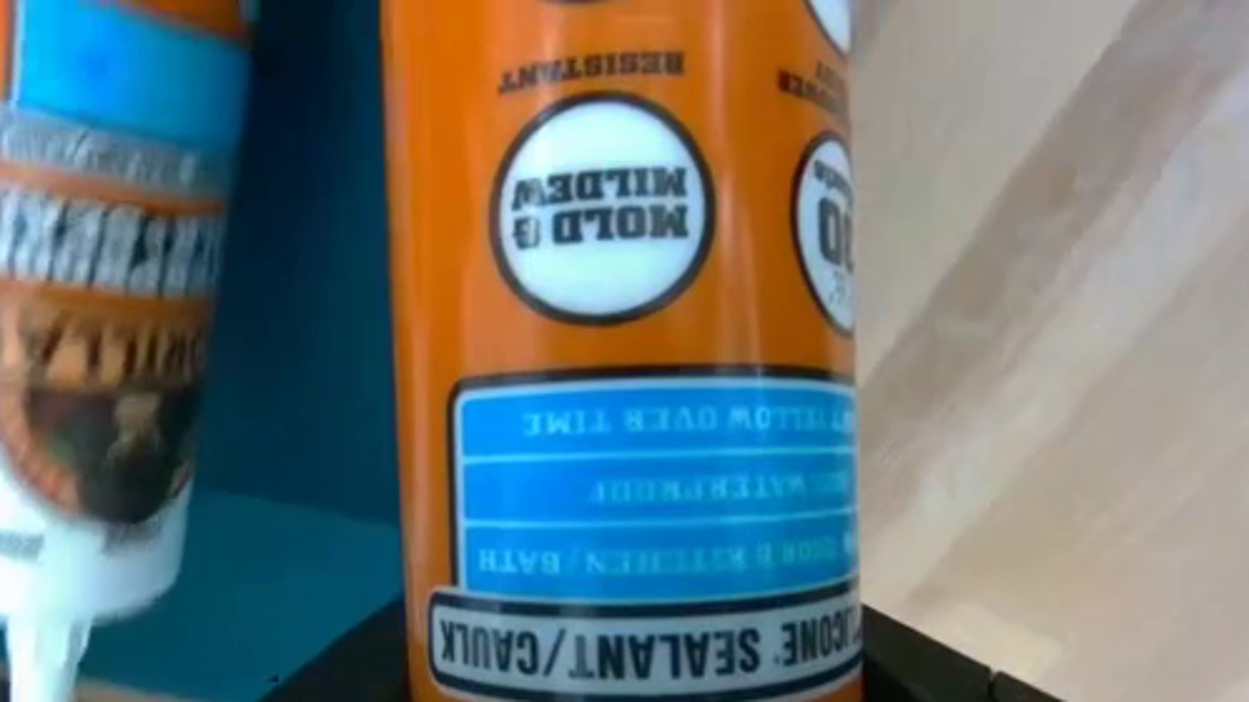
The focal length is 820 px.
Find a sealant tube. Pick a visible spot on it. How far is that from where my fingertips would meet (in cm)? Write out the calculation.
Where the fingertips would meet: pixel (601, 602), depth ≈ 11.0 cm
Sealant tube: pixel (623, 429), depth ≈ 6.1 cm
Ahead = object depth − fingertip depth = 6.1 − 11.0 = -4.9 cm
Right of the fingertips ≈ -0.3 cm
Down from the fingertips ≈ -2.1 cm
Distance = √(ahead² + right² + down²) = √((-4.9)² + (-0.3)² + (-2.1)²) = 5.3 cm
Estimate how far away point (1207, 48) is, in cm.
16.1
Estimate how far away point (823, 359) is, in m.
0.066
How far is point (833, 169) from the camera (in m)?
0.068
